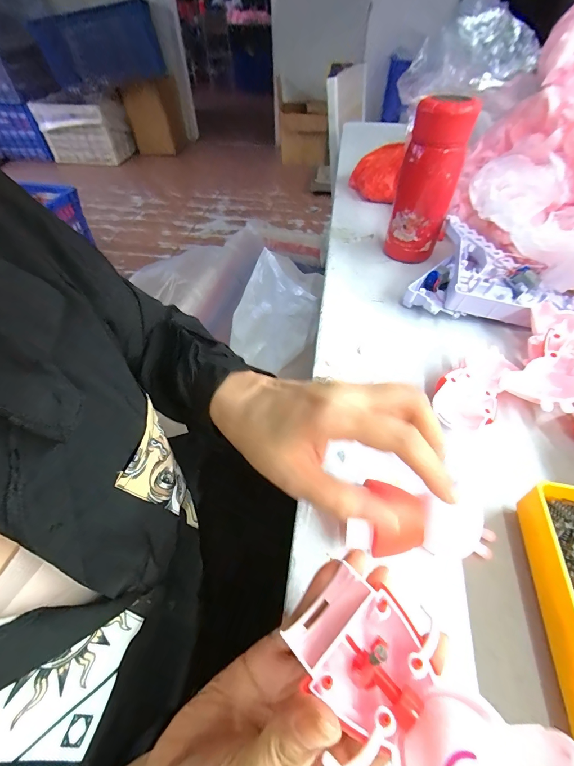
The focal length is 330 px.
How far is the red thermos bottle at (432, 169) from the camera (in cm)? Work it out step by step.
Endpoints: (452, 96), (399, 262)
Real size ≈ 23.0 cm
Size in the image = √((452 − 399)² + (262 − 96)²) = 174 px
Distance from the camera = focal length × real size / size in the image = 330 × 23.0 / 174 = 43.6 cm
